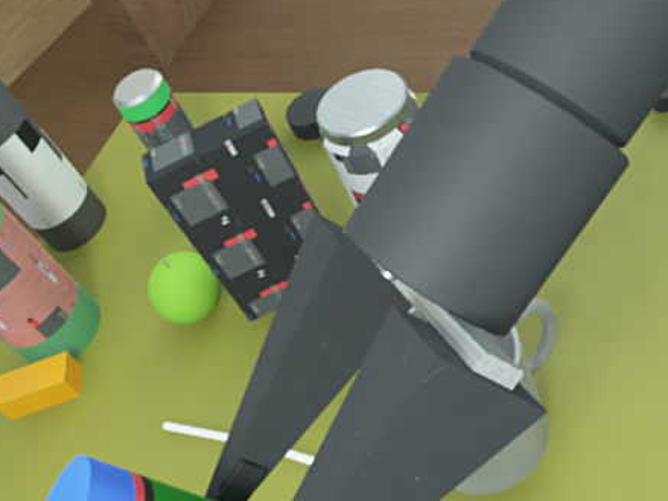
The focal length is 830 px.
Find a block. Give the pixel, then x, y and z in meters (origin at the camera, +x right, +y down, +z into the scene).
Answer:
(38, 386), at (-0.270, 0.124, 0.740)

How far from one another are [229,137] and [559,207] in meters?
0.408

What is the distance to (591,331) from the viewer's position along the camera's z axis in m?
0.615

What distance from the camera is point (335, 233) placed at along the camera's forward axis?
27.6 centimetres

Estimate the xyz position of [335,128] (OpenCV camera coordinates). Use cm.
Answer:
(0.1, -9.9, 67.9)

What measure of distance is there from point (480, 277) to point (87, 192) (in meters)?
0.732

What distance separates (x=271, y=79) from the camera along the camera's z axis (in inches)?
101.16

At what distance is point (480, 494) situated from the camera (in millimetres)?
565

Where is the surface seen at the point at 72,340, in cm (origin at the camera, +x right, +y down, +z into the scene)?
(-25.0, 8.6, 77.6)

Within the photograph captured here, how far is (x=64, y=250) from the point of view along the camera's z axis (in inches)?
35.25

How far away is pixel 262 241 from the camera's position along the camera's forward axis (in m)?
0.674

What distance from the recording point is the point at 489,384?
206mm

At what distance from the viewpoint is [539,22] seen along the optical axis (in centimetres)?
22.0
